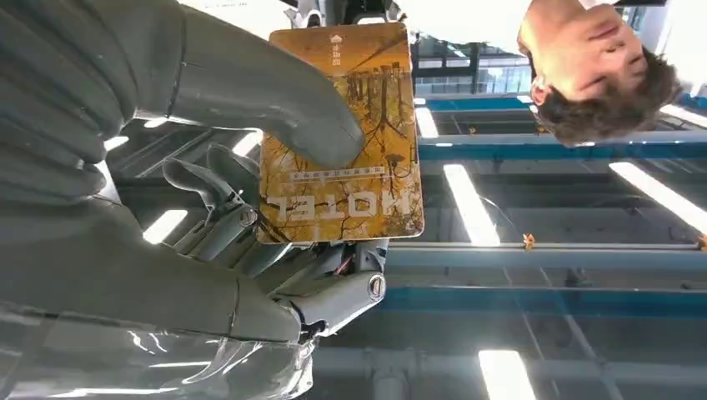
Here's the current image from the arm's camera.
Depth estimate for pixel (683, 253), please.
2077 millimetres.
